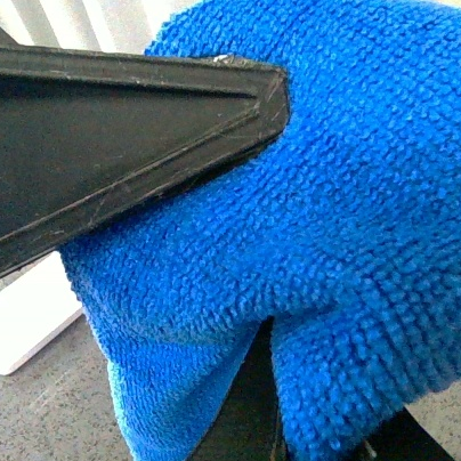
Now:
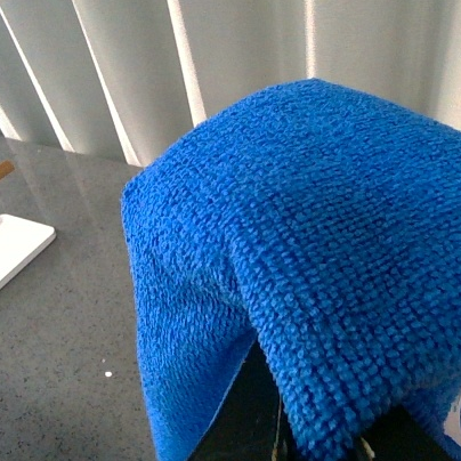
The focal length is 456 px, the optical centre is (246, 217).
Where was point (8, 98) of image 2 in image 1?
hidden
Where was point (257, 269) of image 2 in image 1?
moved
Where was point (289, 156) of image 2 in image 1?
moved
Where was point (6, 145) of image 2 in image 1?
hidden
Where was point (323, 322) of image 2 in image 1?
moved
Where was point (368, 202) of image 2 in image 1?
moved
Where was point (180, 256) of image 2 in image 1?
moved
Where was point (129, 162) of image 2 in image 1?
hidden
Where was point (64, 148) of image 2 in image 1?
hidden
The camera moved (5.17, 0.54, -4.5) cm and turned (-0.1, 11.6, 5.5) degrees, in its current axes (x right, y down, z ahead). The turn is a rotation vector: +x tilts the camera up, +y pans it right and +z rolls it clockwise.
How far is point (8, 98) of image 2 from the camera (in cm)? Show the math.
In image 1: hidden, so can't triangulate
Estimated depth ~ 80.0 cm
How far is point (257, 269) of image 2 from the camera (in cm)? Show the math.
In image 1: it moved, so can't triangulate
Estimated depth ~ 7.3 cm
